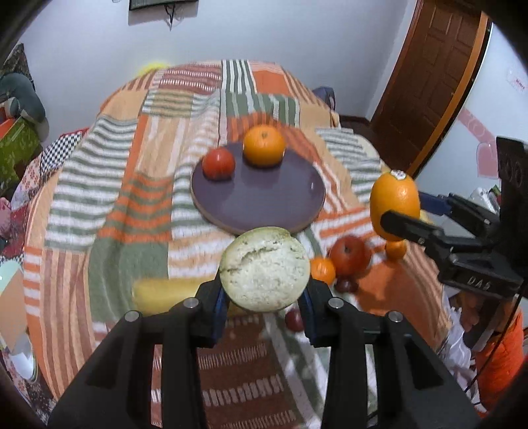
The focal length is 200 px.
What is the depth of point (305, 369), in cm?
14.3
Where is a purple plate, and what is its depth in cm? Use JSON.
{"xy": [260, 205], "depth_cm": 27.3}
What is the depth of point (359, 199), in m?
0.324
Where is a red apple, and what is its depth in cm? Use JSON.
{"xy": [349, 255], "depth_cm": 20.0}
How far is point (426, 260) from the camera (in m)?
0.264
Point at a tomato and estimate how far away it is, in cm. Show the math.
Pixel: (218, 163)
Endpoints: (201, 165), (235, 162)
Size in pixels = √((235 − 201)² + (165 − 162)²) = 34 px
Real size ≈ 4.8 cm
Distance = focal length × real size / size in pixels = 200 × 4.8 / 34 = 28.2 cm
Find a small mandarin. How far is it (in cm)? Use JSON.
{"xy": [322, 270], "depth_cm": 19.7}
